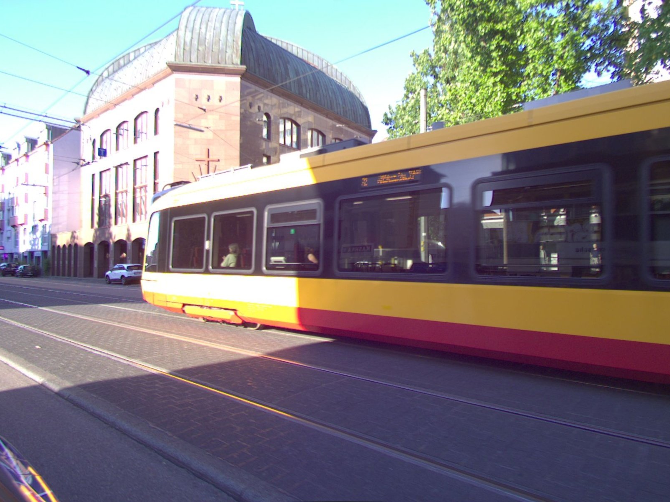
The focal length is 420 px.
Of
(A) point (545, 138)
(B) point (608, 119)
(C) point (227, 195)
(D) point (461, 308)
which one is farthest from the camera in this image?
(C) point (227, 195)

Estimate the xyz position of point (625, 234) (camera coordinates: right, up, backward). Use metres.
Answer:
(4.51, 0.26, -6.39)

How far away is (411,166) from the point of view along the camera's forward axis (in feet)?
19.6

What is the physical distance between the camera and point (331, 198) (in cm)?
684

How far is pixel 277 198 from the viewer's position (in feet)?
25.4

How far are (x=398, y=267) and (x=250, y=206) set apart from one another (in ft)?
11.7

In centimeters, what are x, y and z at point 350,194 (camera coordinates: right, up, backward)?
(25, 88, -667)

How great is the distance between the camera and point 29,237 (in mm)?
56242

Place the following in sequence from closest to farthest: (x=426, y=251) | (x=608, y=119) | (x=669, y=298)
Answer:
(x=669, y=298) < (x=608, y=119) < (x=426, y=251)

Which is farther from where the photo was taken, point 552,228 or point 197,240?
point 197,240

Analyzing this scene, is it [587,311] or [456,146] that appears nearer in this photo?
[587,311]

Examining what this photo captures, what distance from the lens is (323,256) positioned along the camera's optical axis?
934 centimetres

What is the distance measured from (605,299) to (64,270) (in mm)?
55215

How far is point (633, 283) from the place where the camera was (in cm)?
416

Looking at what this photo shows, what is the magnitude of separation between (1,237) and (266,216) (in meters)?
75.0

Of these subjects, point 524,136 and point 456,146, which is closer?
point 524,136

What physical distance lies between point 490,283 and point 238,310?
5.22 m

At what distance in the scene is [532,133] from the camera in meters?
4.90

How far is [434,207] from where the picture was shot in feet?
27.1

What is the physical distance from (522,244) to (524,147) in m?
1.13

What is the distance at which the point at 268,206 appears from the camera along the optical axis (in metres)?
7.92

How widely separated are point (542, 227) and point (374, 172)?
2.57 meters

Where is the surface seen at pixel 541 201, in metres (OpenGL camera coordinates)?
(2.40, 0.56, -4.81)
